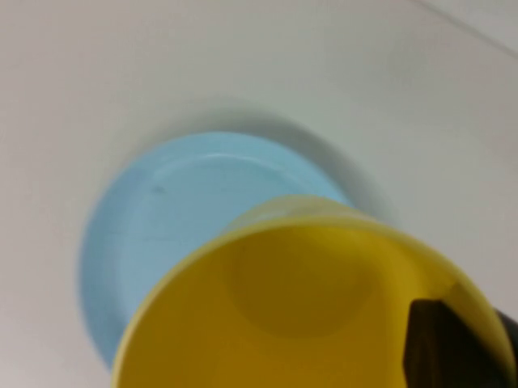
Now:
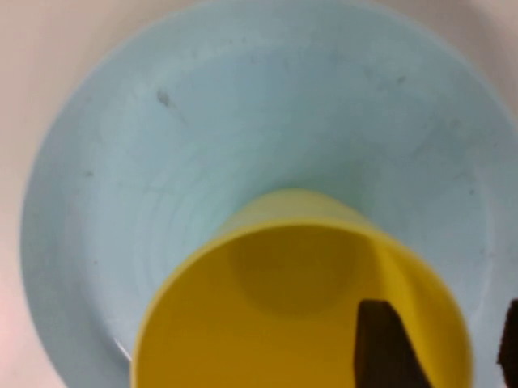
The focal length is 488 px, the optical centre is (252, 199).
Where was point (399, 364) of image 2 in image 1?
on the gripper
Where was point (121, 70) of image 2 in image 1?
[138, 172]
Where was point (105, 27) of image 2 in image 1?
[131, 151]
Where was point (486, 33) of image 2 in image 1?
[331, 143]
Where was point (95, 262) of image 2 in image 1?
[118, 285]
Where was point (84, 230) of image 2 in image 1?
[112, 265]
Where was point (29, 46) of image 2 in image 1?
[89, 163]
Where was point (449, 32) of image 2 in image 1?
[311, 144]
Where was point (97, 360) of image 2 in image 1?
[116, 351]
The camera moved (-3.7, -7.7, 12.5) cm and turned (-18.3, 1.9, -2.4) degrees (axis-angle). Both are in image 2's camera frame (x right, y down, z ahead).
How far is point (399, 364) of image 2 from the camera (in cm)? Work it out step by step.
Match in image 1: it moves with the camera, so can't triangulate
Depth ≈ 8.3 cm
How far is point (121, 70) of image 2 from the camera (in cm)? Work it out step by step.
Match in image 1: (138, 172)
Lens distortion: small
Corrected for the turn = (138, 172) rotated by (18.3, -1.9, 2.4) degrees = (116, 0)
Parallax in y = 0 − 70 = -70 px
Pixels from centre = 0 − 199 = -199 px
Depth = (focal length × move down − pixels from centre × move ahead) / parallax = (488 × (-7.7) − (-199) × 12.5) / (-70) = (-3757.6 − (-2487.5)) / (-70) = -1270.1 / (-70) = 18.1 cm
